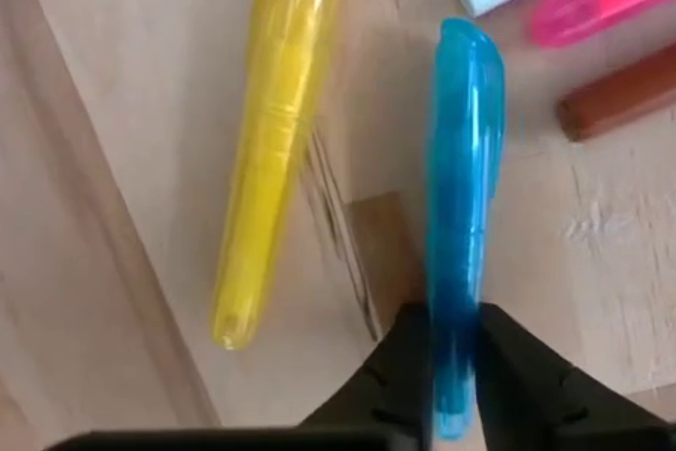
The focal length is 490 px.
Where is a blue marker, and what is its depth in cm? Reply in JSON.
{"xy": [457, 196], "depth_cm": 8.0}
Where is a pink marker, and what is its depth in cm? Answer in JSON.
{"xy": [611, 2], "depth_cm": 7.0}
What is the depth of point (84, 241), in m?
0.084
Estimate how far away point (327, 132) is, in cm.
8.2
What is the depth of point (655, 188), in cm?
8.1
